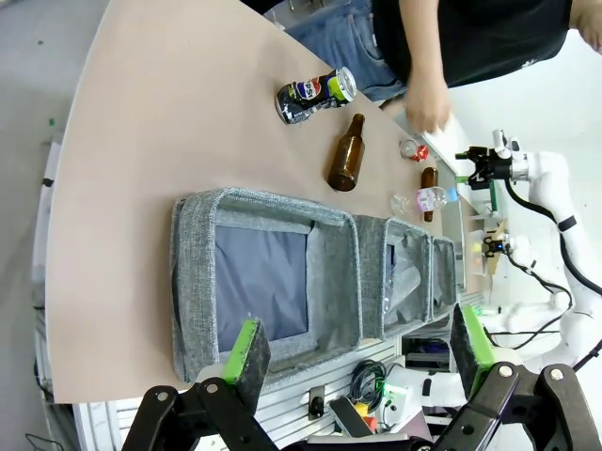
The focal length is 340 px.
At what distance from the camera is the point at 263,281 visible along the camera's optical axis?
18.70 inches

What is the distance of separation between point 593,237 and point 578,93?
1.359 meters

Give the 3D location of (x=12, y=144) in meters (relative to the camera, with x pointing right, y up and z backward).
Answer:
(-0.944, 0.283, -0.799)

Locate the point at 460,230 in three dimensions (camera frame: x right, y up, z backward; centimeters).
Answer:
(92.5, 0.0, -184.0)

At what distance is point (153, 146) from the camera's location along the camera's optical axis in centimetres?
37.1

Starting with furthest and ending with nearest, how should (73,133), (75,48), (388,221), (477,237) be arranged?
(477,237)
(75,48)
(388,221)
(73,133)

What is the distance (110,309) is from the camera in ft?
1.021

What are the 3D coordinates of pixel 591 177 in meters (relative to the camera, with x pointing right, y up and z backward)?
(2.879, 0.533, -2.475)

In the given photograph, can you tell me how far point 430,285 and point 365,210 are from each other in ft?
0.818

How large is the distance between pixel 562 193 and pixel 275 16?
1.889m

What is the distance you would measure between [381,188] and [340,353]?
0.466 meters

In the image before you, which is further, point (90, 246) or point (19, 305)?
point (19, 305)

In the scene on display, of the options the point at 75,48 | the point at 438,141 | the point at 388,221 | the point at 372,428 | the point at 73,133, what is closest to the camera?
the point at 73,133

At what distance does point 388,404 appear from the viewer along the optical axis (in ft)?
3.148

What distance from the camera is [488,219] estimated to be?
2108 millimetres

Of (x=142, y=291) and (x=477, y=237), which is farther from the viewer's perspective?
(x=477, y=237)

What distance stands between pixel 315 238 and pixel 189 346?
0.290 m

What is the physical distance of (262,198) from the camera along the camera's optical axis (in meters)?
0.389

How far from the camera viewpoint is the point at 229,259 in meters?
0.428

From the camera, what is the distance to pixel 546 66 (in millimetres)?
1957

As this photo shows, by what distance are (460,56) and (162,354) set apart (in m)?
0.860

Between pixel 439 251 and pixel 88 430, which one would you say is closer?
pixel 88 430

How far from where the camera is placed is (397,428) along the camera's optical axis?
3.175 feet
